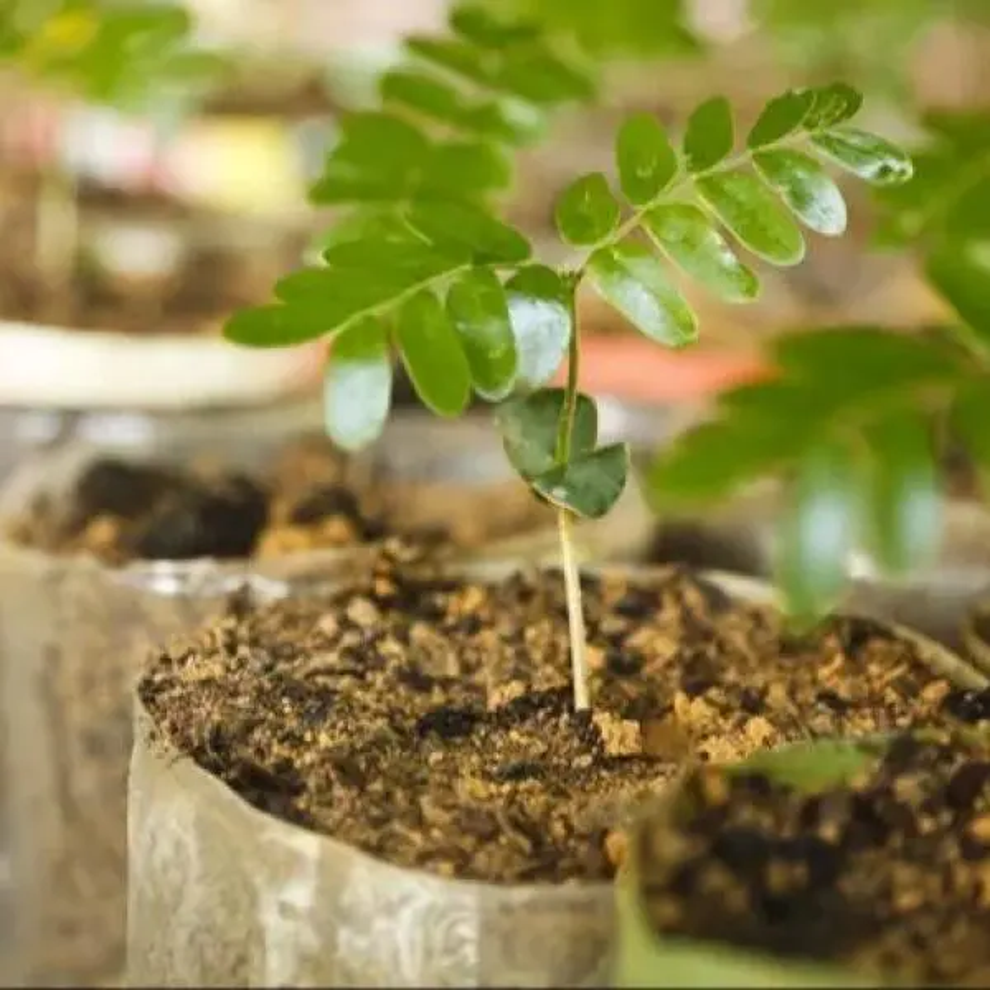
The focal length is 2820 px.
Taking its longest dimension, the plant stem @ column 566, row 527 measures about 5.7 centimetres.
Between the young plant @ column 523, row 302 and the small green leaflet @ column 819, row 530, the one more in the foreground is the small green leaflet.
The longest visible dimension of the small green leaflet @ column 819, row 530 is 2.0 centimetres.
